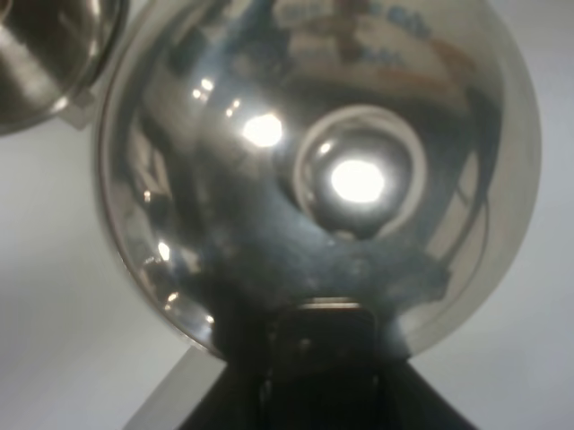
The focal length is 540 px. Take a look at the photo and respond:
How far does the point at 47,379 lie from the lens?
0.310m

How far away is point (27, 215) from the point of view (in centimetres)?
23.7

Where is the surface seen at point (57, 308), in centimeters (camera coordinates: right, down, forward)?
(-11.8, 4.7, 28.1)

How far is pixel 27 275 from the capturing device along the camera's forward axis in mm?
257

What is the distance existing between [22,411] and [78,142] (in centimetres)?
17.7

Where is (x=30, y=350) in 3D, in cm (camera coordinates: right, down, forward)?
(-13.5, 7.1, 28.9)

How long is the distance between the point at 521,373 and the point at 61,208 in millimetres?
252

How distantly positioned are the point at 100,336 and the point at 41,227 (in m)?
0.092

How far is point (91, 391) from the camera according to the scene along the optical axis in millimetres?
335

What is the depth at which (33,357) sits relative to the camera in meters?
0.293

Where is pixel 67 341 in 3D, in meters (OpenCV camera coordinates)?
(-0.121, 0.069, 0.301)

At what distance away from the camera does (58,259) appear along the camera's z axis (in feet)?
0.860

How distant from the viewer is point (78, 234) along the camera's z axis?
259 mm

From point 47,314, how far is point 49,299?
0.011 meters

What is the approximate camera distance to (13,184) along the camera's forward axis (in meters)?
0.224

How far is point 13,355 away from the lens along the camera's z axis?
283 millimetres
